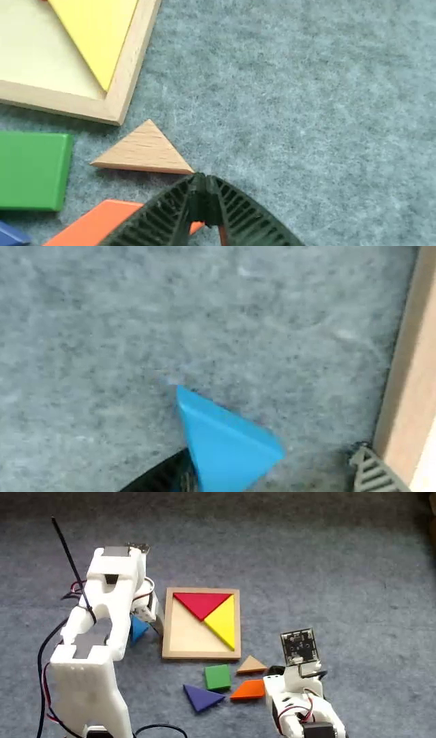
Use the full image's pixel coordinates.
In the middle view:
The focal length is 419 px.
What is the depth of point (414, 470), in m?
0.11
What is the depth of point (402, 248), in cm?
8.7
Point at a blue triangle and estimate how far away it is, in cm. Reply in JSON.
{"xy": [227, 450], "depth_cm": 11.0}
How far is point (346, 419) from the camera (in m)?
0.12
